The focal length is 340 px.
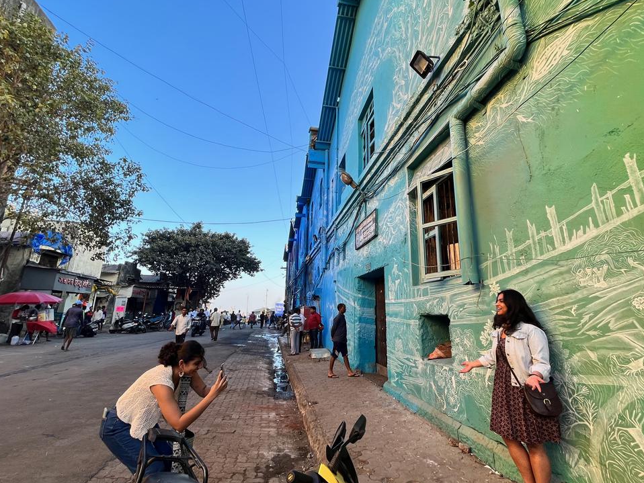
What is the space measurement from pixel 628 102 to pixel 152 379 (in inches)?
148

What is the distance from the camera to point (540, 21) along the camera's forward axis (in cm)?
289

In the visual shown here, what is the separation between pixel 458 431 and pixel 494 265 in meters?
1.83

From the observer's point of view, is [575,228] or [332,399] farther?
[332,399]

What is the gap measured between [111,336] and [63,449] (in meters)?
19.6

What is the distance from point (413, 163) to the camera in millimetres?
5279

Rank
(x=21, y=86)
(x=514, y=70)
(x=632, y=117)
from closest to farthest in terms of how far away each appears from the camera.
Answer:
(x=632, y=117)
(x=514, y=70)
(x=21, y=86)

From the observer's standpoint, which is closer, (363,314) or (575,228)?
(575,228)

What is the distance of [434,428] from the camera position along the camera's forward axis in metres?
4.07

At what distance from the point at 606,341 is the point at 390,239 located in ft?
13.5

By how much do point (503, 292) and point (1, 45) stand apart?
14.7 m

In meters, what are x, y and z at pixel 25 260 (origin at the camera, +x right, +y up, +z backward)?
(-16.50, -1.05, -19.45)

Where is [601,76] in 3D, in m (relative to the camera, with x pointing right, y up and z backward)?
(2.04, 1.20, -2.33)

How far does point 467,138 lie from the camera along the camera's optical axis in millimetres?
3888

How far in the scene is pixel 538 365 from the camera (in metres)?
2.33

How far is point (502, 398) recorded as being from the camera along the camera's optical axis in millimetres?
2599

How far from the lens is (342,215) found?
1029cm

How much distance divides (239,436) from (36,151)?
12.1m

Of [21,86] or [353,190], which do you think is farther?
[21,86]

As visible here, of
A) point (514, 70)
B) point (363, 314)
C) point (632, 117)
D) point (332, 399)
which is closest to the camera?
point (632, 117)

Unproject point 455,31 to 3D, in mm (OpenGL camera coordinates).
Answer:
(1762, 2755, -4253)

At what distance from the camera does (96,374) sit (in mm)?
8116

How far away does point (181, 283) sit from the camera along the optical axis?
31.9 metres
